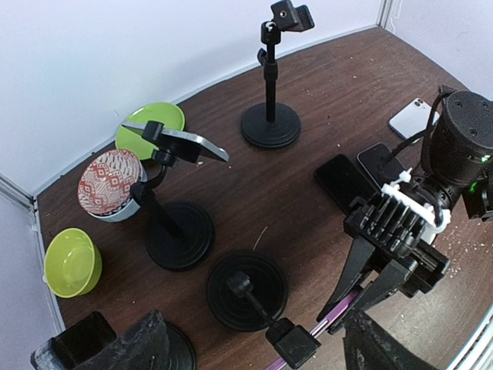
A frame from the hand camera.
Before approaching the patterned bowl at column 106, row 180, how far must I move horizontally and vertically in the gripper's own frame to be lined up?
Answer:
You'd move 10.2 inches left and 2.3 inches down.
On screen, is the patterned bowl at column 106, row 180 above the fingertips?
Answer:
Yes.
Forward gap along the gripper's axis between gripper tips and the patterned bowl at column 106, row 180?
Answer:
Close to 12.2 inches.
